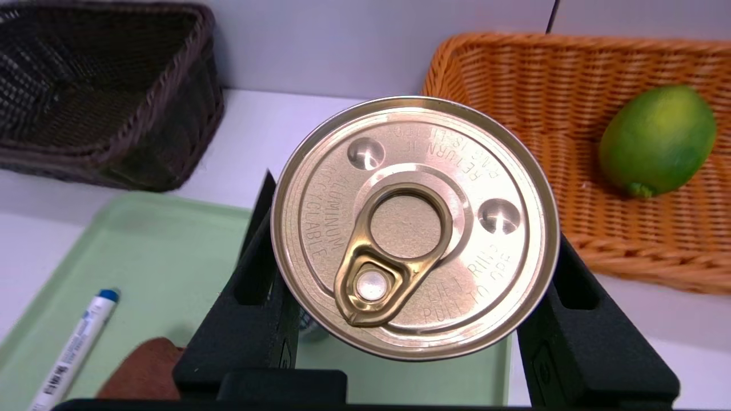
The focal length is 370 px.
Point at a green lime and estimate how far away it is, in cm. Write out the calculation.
Pixel: (657, 140)
Endpoints: (623, 107), (692, 176)
Size in pixels = sqrt((692 - 623)^2 + (176 - 107)^2) = 98 px
Actual size: about 6.6 cm
Depth = focal length * actual size / size in pixels = 370 * 6.6 / 98 = 24.9 cm
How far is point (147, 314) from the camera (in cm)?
30.4
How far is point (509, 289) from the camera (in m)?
0.08
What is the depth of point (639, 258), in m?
0.20
